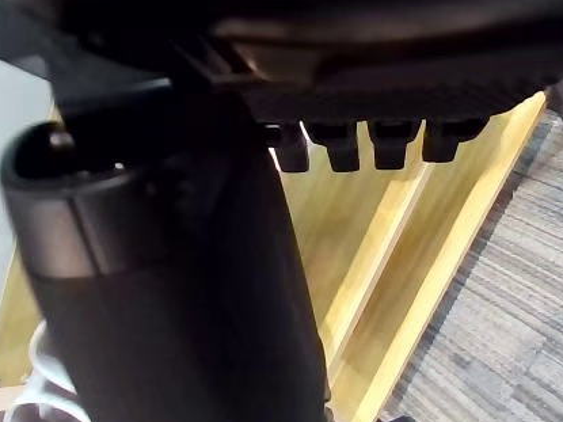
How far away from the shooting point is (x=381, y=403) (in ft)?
1.803

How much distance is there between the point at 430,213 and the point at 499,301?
17.1 centimetres

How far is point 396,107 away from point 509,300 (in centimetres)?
56.7

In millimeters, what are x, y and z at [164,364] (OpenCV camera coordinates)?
(-12, 16, 45)

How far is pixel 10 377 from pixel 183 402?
1.643 feet

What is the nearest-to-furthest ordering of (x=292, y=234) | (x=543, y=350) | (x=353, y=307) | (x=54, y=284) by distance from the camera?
(x=54, y=284), (x=292, y=234), (x=353, y=307), (x=543, y=350)

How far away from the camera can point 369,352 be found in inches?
21.67

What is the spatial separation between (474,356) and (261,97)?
606mm

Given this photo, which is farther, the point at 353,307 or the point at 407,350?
the point at 407,350

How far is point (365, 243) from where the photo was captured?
0.383 metres

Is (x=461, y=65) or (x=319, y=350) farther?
(x=319, y=350)

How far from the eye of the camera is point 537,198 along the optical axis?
0.516 m

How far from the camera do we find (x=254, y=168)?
0.177ft

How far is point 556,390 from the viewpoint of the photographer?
18.22 inches

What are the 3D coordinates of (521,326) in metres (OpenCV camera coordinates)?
(0.328, 0.159, 0.505)

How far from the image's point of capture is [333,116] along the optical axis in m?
0.067

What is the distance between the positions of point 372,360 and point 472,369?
15.0 centimetres

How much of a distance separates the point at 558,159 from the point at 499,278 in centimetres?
18.4

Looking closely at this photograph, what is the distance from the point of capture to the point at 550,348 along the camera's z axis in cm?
47.6

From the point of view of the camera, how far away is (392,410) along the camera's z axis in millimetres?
626

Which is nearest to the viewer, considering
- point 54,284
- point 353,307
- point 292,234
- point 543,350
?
point 54,284

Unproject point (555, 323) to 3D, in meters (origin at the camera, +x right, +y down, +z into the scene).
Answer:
(0.358, 0.148, 0.475)
